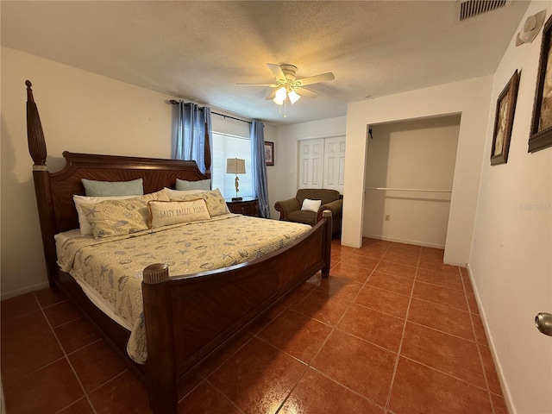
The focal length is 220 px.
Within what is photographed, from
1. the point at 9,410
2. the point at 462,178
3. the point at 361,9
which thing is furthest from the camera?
the point at 462,178

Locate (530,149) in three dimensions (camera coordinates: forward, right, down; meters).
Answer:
(1.21, 1.40, -0.31)

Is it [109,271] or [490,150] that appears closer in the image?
[109,271]

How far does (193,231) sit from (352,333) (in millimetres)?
1613

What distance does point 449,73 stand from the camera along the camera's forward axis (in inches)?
94.0

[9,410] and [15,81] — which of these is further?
[15,81]

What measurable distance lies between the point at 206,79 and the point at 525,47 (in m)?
2.74

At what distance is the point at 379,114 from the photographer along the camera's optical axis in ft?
10.2

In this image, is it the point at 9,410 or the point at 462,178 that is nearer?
the point at 9,410

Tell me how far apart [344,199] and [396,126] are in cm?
151

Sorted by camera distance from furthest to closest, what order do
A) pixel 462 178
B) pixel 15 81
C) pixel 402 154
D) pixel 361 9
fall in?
pixel 402 154 > pixel 462 178 > pixel 15 81 > pixel 361 9

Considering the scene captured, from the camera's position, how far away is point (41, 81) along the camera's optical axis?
6.97 feet

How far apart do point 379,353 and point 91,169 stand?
122 inches

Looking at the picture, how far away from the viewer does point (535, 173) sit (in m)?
1.14

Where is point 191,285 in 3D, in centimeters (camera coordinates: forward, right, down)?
(107, -41, 38)

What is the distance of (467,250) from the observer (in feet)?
9.09

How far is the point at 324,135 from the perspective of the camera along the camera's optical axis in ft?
14.6

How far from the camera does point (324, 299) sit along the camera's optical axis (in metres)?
2.11

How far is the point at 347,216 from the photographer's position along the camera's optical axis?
3.62 meters

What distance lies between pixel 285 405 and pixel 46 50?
132 inches

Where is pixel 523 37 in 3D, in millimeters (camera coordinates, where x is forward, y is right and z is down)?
(1354, 1523, -1041)

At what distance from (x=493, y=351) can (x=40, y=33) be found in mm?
4022

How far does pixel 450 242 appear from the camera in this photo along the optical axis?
112 inches
